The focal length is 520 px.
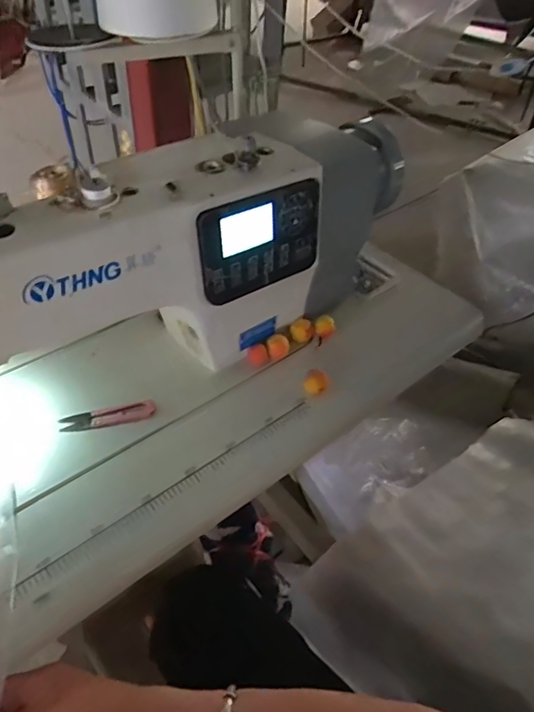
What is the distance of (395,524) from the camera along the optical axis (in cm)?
78.4

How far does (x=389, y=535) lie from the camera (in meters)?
0.776

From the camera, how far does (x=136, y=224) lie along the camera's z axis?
459 mm

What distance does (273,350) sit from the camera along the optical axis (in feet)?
2.048

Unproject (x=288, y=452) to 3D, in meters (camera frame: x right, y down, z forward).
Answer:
(0.027, 0.120, 0.650)

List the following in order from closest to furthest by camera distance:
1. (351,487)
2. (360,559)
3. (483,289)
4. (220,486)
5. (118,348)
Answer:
(220,486) < (118,348) < (360,559) < (351,487) < (483,289)

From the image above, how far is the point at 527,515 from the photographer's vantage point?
0.800 metres

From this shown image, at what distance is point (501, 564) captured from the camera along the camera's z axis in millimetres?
737

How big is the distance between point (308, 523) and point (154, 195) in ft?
2.855

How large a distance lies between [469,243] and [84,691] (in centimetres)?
163.5

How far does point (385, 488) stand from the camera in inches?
35.79

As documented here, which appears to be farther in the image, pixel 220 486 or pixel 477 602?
pixel 477 602

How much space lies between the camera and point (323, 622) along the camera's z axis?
75.6 centimetres

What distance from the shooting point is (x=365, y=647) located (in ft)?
2.404

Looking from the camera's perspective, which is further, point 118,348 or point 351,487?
point 351,487

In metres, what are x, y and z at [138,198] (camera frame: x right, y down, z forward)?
(-0.115, -0.140, 0.467)

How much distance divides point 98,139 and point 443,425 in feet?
5.057

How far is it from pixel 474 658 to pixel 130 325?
61.9 cm

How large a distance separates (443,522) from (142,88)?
100.8 cm

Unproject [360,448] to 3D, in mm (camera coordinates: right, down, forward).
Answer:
(193, 190, 1073)

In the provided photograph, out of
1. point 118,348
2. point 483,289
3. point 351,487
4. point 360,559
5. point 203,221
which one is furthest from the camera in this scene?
point 483,289

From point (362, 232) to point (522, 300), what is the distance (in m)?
0.917
